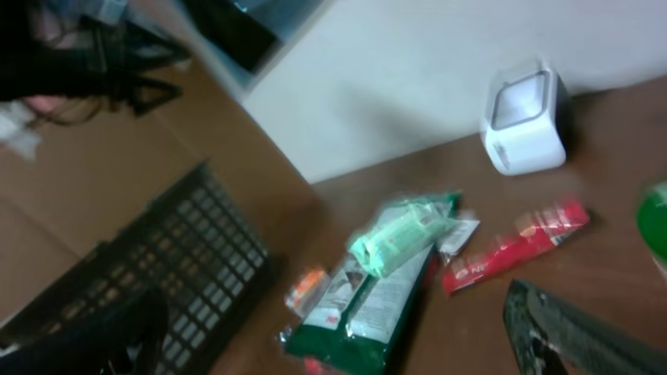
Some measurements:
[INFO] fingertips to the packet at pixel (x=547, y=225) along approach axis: 22 centimetres.
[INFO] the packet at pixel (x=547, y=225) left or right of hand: Right.
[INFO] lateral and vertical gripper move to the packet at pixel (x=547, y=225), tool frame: Right: 22 centimetres and down: 10 centimetres.
